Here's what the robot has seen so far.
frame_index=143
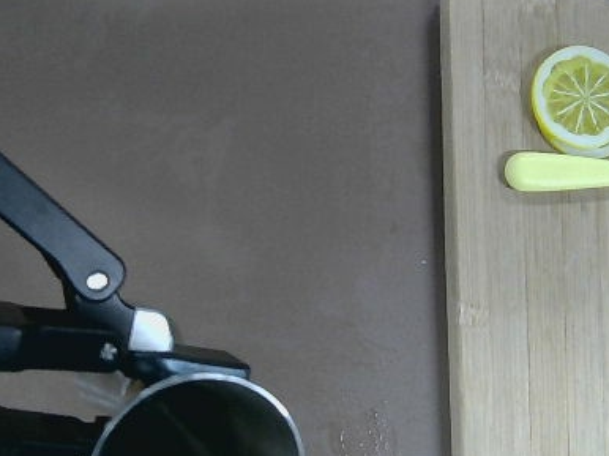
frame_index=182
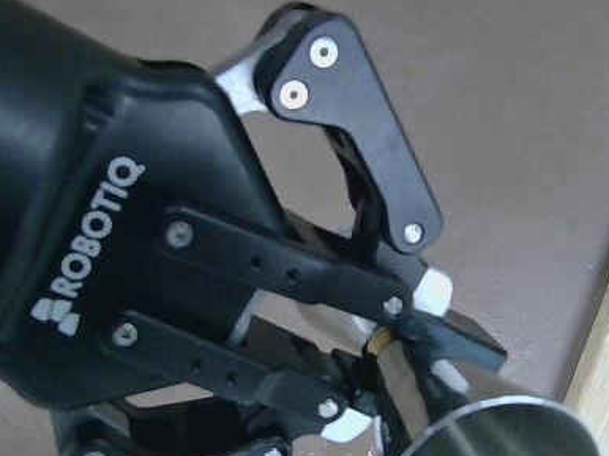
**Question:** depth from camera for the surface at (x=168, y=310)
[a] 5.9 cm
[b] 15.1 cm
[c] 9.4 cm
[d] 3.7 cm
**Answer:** [b]

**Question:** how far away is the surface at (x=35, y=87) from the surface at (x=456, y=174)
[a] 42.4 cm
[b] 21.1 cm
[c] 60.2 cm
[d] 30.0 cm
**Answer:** [d]

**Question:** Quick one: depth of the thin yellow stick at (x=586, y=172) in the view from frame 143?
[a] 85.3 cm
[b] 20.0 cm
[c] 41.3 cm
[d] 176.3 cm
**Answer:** [c]

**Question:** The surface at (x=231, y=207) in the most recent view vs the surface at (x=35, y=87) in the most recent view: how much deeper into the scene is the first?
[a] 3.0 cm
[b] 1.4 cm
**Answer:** [a]

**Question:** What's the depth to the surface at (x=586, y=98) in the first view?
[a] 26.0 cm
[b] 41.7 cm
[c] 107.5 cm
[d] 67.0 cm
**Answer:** [b]

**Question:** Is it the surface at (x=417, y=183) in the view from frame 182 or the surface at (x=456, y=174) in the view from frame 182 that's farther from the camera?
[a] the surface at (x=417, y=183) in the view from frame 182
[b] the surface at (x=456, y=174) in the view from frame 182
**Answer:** [b]

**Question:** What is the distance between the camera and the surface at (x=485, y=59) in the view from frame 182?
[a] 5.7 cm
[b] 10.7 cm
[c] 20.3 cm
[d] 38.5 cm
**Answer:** [d]

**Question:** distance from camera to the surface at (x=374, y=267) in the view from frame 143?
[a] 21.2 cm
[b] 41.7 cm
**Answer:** [b]

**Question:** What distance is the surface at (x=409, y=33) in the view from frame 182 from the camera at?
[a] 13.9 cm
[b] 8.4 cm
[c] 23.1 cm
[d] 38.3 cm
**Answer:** [d]

